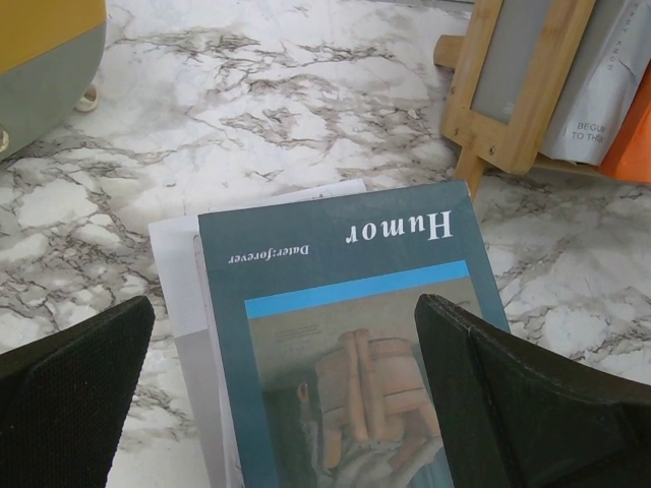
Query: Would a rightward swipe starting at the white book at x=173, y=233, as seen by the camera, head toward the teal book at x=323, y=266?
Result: yes
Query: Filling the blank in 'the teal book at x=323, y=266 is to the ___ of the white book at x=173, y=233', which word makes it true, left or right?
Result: right
